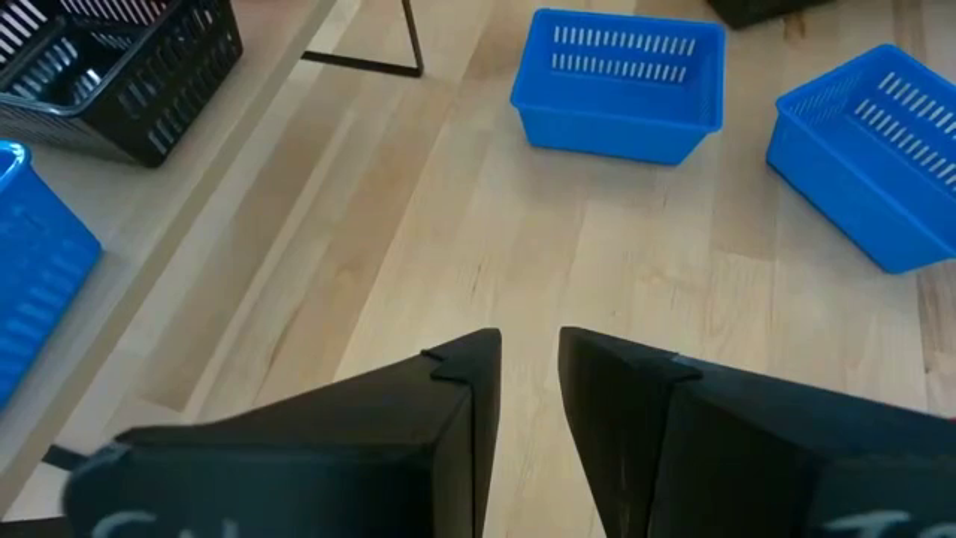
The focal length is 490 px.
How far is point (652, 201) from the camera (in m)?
0.377
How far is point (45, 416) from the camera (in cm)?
18.8
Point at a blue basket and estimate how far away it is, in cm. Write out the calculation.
Position in the image: (861, 151)
Endpoints: (861, 57), (861, 247)
Size in pixels = 247 - 57 = 190 px
Actual size ~ 14.3 cm
Depth = focal length * actual size / size in pixels = 490 * 14.3 / 190 = 36.9 cm
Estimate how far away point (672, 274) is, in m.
0.348
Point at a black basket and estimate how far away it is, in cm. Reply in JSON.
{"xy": [117, 65], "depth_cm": 20.1}
